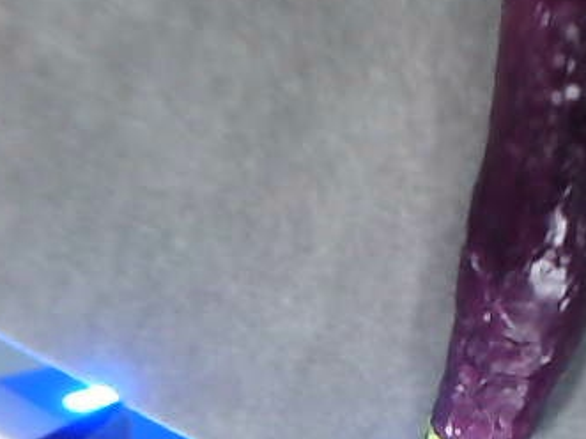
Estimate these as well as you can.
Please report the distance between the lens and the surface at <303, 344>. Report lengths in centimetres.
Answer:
Around 22 centimetres
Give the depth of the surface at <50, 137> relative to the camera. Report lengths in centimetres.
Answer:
Around 25 centimetres
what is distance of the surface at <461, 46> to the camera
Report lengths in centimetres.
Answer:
Around 19 centimetres
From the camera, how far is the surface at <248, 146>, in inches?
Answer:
Around 9 inches
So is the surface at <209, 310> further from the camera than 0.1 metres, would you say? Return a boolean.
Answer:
True
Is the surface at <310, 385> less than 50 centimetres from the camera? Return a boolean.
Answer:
True
